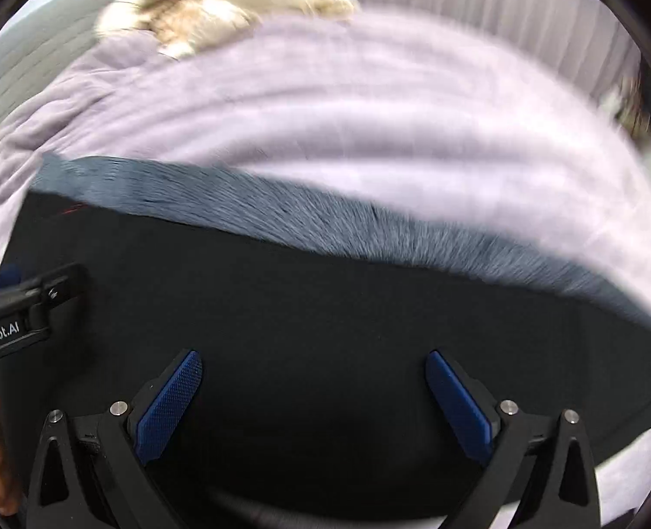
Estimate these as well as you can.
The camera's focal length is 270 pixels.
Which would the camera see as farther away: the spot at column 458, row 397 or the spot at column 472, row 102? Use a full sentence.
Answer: Between the spot at column 458, row 397 and the spot at column 472, row 102, the greater distance from the camera belongs to the spot at column 472, row 102.
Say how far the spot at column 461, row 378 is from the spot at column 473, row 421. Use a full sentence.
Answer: A straight line from the spot at column 461, row 378 to the spot at column 473, row 421 would be 1.9 centimetres long.
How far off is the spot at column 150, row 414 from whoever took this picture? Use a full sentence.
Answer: Judging by eye, the spot at column 150, row 414 is 6.2 centimetres from the camera.
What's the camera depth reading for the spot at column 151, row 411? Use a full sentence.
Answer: In this image, the depth of the spot at column 151, row 411 is roughly 6.3 centimetres.
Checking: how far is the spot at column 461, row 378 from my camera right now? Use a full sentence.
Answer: The distance between the lens and the spot at column 461, row 378 is 8.2 centimetres.
